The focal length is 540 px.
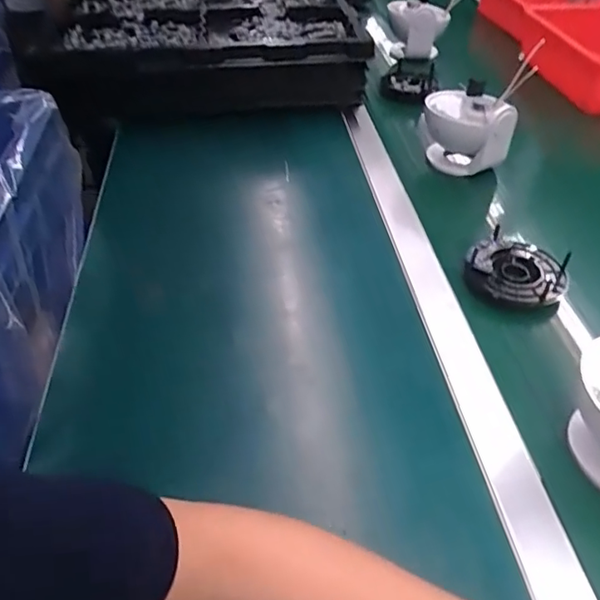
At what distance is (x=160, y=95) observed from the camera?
0.821 meters

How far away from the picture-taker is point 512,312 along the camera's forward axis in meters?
0.563

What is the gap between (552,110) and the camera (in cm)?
94.0

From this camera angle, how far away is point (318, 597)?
1.001ft

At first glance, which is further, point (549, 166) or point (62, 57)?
point (549, 166)

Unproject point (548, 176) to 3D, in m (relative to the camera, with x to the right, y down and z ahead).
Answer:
(0.498, -0.247, 1.091)

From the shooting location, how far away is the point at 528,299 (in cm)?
54.5

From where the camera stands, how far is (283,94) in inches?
32.36

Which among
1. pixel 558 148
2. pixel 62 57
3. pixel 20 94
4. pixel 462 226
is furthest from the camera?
pixel 558 148

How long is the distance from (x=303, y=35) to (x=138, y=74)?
0.890ft

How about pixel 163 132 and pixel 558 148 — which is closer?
pixel 163 132

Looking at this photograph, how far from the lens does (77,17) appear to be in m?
0.908

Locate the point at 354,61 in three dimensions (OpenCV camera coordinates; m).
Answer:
(0.080, -0.348, 0.797)

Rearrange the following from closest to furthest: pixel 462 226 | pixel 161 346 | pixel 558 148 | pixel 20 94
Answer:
pixel 161 346
pixel 20 94
pixel 462 226
pixel 558 148

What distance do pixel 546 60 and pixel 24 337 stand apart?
80.2 cm

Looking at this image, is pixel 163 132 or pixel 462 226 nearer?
pixel 462 226

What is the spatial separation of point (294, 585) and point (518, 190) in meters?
1.042

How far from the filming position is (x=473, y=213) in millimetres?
750

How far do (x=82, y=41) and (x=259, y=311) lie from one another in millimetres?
594

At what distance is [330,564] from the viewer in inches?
12.04

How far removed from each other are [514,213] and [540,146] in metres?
0.199

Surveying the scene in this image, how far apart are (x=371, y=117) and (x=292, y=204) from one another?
0.956ft

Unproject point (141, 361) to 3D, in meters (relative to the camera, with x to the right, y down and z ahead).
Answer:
(-0.153, 0.059, 0.527)
